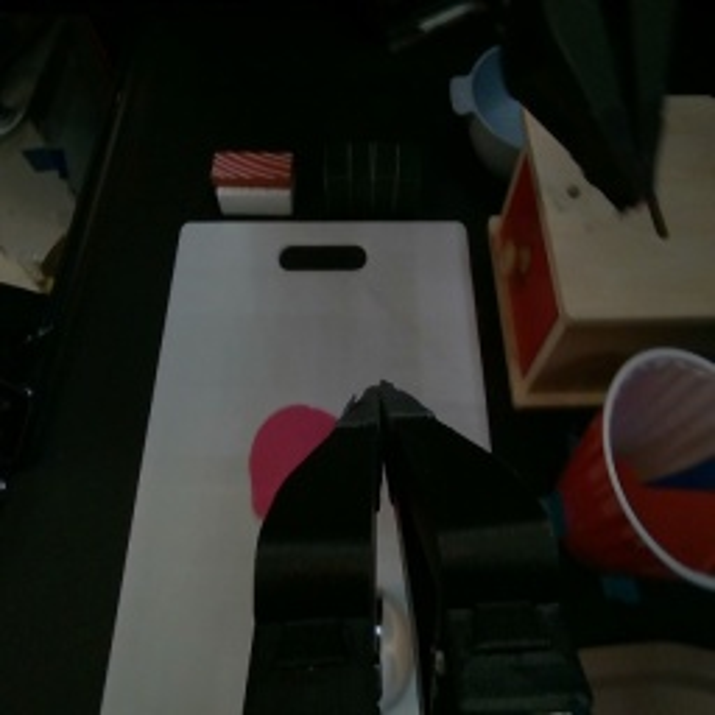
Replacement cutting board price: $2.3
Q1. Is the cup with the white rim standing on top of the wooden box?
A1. No, the cup is beside the wooden box, not on top of it.

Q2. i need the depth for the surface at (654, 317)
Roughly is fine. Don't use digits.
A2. two hundred sixty-one millimetres

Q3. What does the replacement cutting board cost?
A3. The replacement cutting board costs $2.3.

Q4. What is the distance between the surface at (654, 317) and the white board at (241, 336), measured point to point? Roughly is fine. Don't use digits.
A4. two hundred ninety-eight millimetres

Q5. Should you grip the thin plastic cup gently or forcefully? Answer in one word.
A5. Gently

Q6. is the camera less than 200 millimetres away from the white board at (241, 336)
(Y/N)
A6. N

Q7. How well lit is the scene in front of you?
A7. The scene is dimly lit, with much of the background nearly black.

